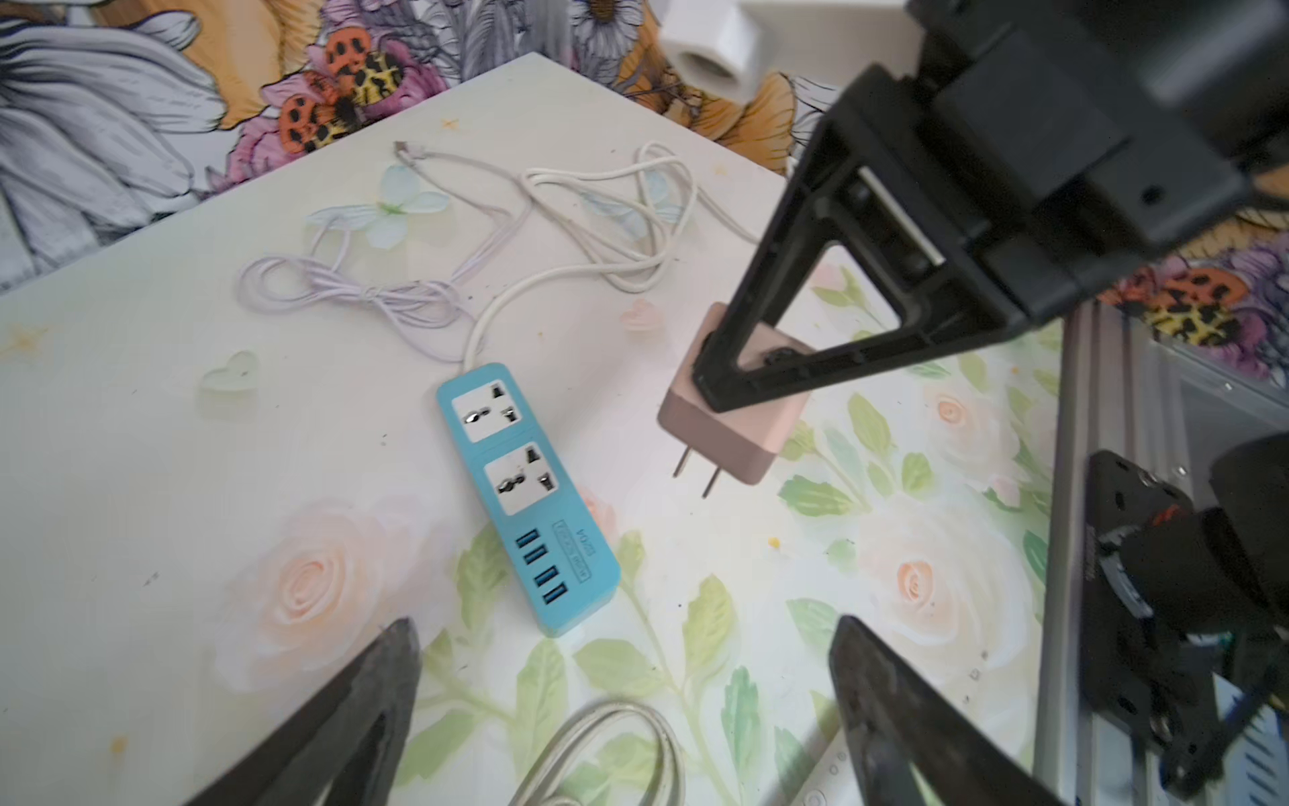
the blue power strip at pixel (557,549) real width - 48 millimetres.
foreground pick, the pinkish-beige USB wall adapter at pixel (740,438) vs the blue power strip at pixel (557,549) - The pinkish-beige USB wall adapter.
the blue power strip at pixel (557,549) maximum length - 161 millimetres.
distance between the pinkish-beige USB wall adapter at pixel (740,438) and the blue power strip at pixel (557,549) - 146 millimetres.
